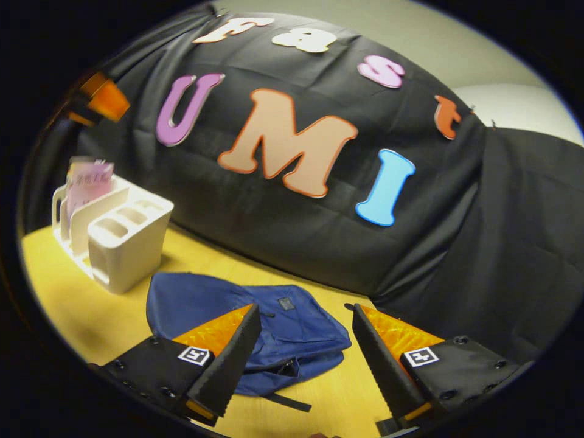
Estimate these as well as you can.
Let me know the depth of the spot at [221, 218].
60.0 centimeters

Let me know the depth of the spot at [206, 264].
52.6 centimeters

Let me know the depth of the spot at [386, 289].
69.5 centimeters

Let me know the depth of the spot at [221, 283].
36.0 centimeters

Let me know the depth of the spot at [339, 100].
50.1 centimeters

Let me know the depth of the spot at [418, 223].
63.4 centimeters

